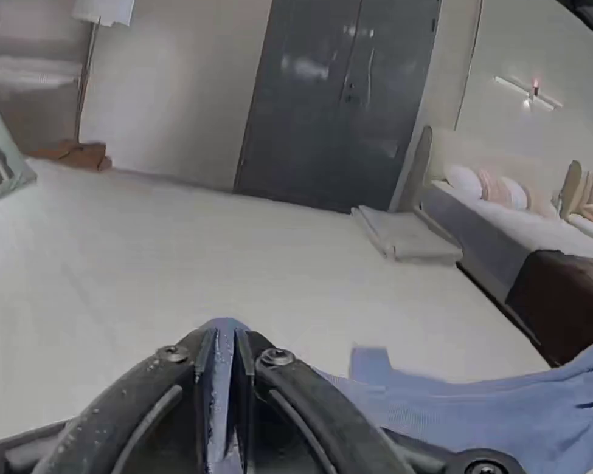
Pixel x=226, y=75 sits 8 ft from the camera.
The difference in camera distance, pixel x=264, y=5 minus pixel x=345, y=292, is 5 ft.
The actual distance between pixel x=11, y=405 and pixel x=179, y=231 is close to 2 ft.
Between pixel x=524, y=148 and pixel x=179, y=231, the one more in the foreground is pixel x=179, y=231.
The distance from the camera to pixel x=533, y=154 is 11 ft.
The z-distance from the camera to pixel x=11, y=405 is 1 ft.
